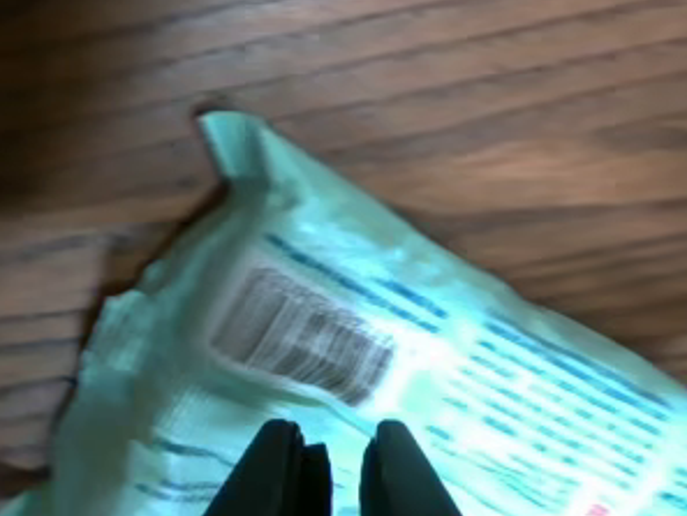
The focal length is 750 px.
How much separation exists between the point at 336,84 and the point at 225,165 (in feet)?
0.069

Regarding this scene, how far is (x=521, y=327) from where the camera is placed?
112 mm

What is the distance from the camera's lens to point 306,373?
10.5 centimetres

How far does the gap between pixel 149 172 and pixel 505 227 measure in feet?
0.207

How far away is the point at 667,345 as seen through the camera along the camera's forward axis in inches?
6.34

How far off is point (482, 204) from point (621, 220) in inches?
1.20

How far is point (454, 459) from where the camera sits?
11.4cm

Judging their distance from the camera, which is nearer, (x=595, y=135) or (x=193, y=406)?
(x=193, y=406)

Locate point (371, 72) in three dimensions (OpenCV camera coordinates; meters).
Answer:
(0.004, -0.029, 0.115)

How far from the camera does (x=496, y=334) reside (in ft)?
0.358

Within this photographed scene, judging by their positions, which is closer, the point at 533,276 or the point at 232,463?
the point at 232,463

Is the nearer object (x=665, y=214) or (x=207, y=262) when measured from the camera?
(x=207, y=262)

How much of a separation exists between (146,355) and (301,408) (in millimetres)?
24

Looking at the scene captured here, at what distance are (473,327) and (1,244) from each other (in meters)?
0.069

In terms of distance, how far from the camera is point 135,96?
0.105 meters

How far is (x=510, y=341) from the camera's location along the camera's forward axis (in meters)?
0.110

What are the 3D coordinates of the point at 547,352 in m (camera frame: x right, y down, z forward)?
(0.030, 0.014, 0.113)

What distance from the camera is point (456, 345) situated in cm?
10.7

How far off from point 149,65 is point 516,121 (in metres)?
0.061

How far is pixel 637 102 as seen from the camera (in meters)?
0.133

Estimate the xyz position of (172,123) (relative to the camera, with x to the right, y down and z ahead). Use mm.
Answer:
(-25, -20, 108)
